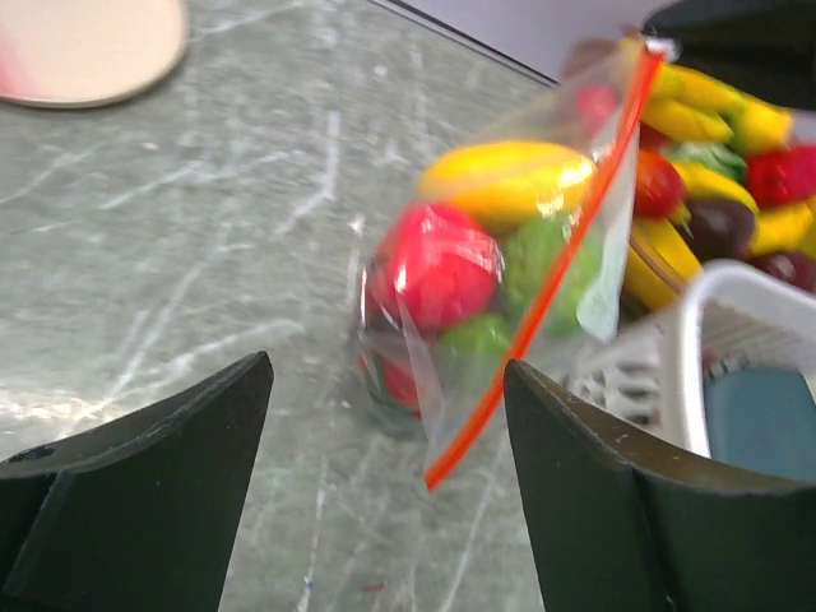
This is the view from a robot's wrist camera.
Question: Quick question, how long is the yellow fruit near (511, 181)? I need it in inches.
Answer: 3.8

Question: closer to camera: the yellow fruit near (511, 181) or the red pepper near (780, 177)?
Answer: yellow fruit

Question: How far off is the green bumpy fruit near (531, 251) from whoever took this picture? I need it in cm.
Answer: 27.1

